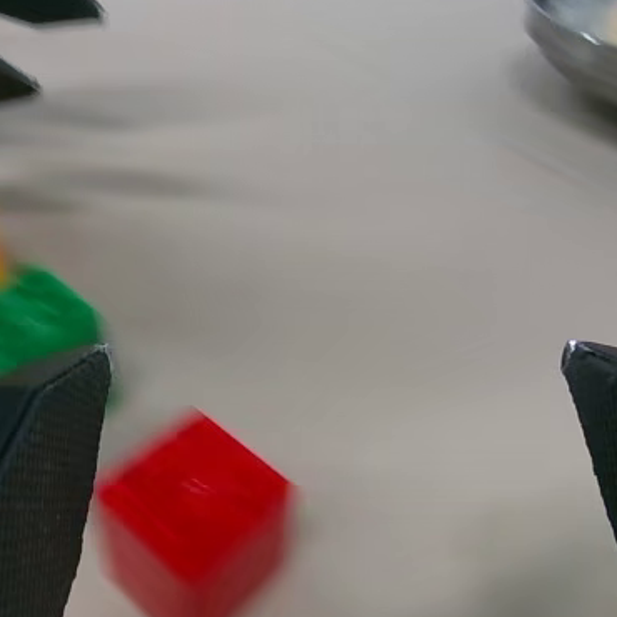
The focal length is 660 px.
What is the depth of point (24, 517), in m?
0.068
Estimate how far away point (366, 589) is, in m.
0.150
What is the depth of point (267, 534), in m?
0.137
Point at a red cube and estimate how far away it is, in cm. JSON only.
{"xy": [195, 519], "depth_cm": 13.1}
